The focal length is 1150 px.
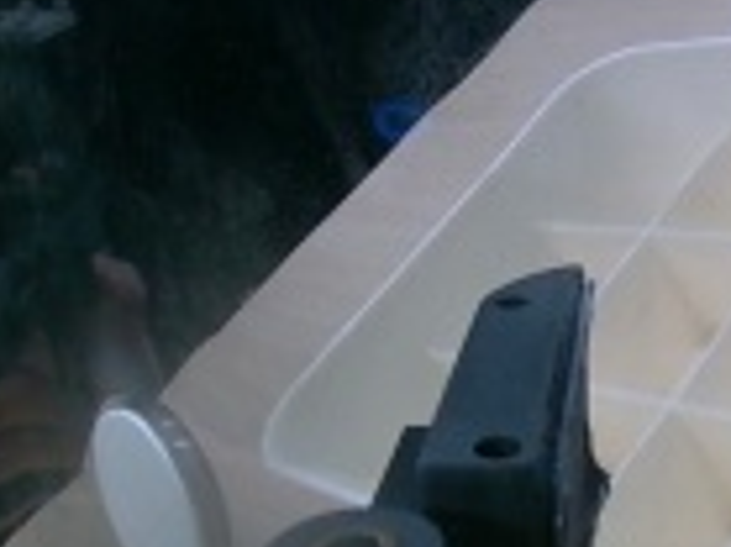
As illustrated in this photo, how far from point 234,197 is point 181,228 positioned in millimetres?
18

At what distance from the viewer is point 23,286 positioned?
0.275 meters

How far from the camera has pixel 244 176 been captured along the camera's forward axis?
213mm

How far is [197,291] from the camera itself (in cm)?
23.1

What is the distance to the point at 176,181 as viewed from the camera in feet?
0.750

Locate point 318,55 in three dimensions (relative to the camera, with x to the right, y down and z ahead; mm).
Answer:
(-7, -35, 190)

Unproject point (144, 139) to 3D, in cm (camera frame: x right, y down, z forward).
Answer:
(-3.9, -2.5, 23.1)

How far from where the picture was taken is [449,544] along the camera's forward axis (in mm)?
74

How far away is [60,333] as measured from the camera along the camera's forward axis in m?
0.269

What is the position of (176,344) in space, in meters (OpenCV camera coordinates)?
(-0.035, 0.014, 0.239)

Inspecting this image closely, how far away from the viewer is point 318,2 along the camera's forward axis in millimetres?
186

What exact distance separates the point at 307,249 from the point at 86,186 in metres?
0.064

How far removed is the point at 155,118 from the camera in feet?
0.747

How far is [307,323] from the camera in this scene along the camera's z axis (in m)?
0.211
